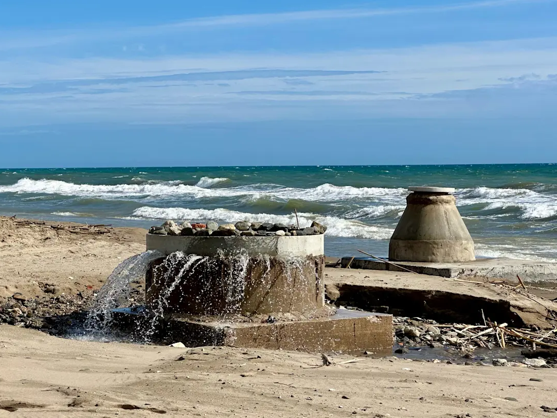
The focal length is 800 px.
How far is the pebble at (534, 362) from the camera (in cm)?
698.0
